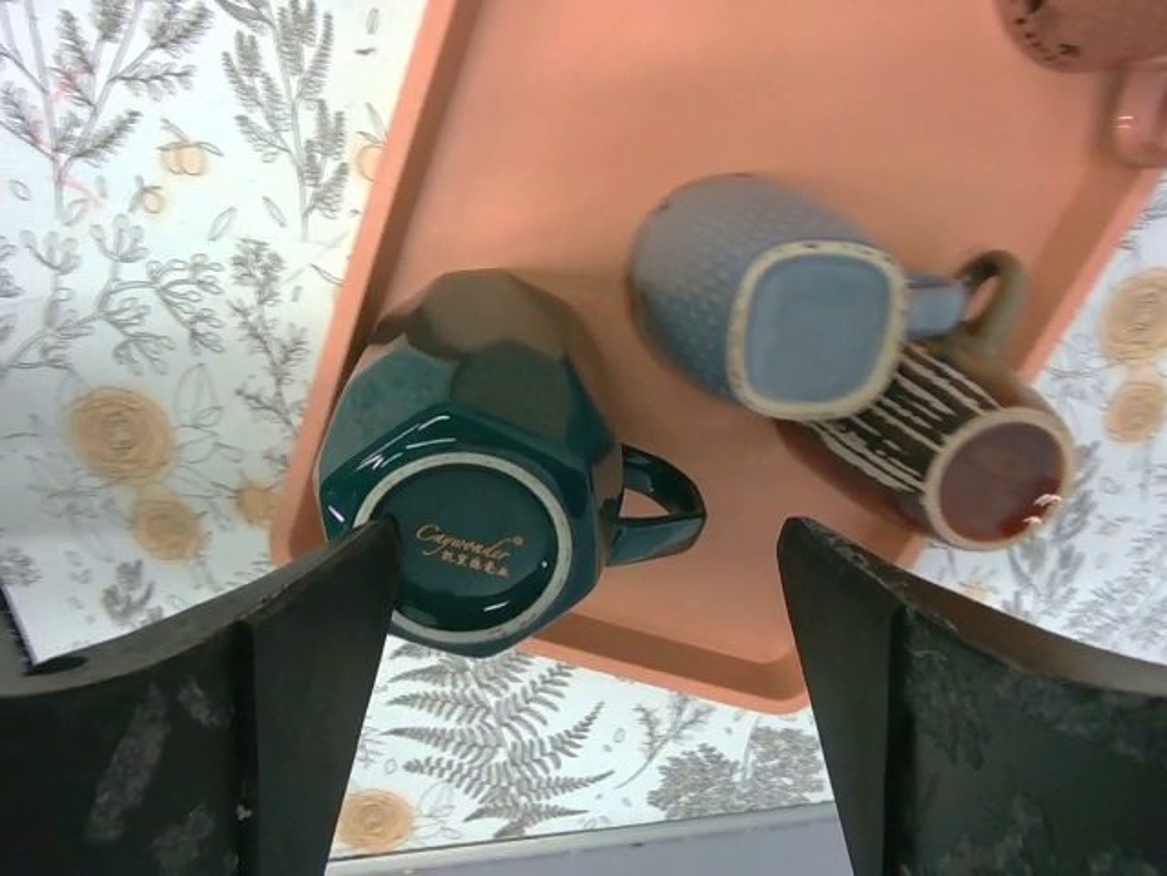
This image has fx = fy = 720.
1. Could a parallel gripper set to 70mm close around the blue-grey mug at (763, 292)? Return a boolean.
True
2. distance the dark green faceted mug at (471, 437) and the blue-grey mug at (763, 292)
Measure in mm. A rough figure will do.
74mm
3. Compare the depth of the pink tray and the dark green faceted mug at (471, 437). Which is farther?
The pink tray
